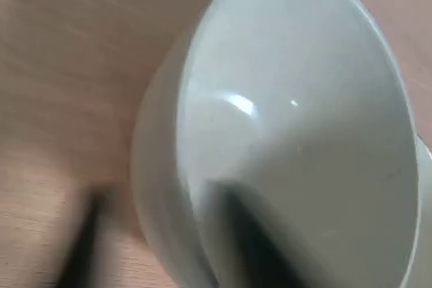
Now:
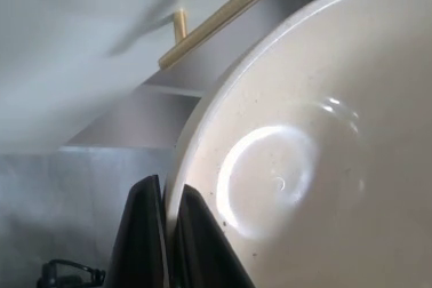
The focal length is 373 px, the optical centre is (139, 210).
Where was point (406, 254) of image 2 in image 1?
out of view
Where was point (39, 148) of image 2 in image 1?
out of view
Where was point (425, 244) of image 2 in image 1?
out of view
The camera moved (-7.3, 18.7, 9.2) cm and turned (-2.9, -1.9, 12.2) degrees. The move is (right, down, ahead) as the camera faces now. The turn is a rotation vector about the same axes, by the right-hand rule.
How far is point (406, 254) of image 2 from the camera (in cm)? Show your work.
Same point in image 1: out of view, so can't triangulate
Depth by eye ≈ 16.0 cm
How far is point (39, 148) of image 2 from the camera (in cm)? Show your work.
Same point in image 1: out of view, so can't triangulate
Depth by eye ≈ 67.2 cm
